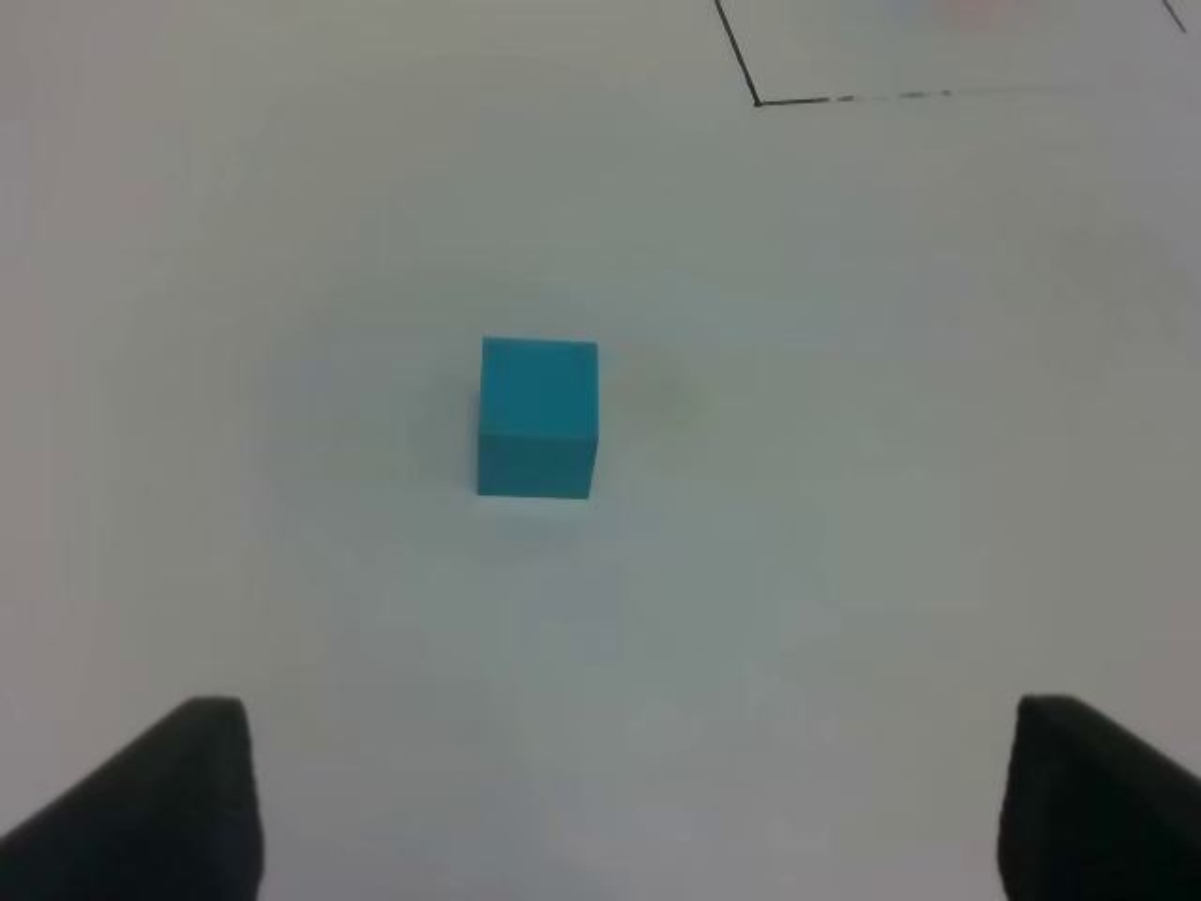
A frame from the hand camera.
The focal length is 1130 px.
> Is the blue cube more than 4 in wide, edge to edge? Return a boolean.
False
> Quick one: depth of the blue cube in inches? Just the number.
14.6
